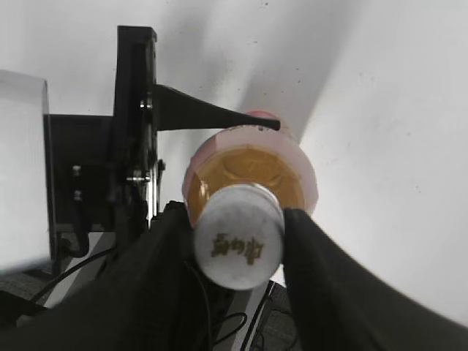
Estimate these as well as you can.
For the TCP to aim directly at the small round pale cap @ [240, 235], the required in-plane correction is 0.002m right and 0.006m up.
